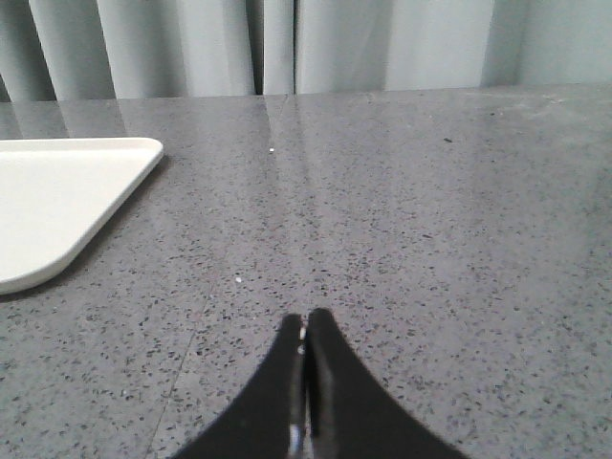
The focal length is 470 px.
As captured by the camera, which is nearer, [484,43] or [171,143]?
[171,143]

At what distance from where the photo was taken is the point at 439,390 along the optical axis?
0.187 metres

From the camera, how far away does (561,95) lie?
1.784 ft

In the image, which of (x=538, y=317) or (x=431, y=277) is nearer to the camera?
(x=538, y=317)

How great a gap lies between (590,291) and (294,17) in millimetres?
468

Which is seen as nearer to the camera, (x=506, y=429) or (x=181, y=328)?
(x=506, y=429)

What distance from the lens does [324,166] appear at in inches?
15.58

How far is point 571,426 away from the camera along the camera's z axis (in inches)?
6.72

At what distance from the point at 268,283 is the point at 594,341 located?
0.154 metres

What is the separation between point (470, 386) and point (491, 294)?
0.065 meters

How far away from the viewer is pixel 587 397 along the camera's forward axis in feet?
0.595

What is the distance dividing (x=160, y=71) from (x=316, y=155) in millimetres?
331

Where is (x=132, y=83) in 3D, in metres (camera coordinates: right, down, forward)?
(-0.225, -0.178, 0.626)

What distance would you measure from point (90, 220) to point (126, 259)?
0.063 m

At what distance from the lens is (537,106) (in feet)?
1.678

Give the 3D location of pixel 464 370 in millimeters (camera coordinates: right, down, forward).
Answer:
(66, 63, 195)

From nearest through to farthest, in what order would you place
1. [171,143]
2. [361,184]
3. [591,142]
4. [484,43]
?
[361,184]
[591,142]
[171,143]
[484,43]

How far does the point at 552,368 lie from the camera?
194mm

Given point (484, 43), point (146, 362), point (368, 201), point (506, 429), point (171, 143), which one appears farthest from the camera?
point (484, 43)

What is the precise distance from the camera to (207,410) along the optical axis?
184 mm

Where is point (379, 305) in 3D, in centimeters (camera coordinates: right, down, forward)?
(3.8, 4.3, 23.4)

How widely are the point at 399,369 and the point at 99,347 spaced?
0.442 feet

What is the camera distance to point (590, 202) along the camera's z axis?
0.318 meters
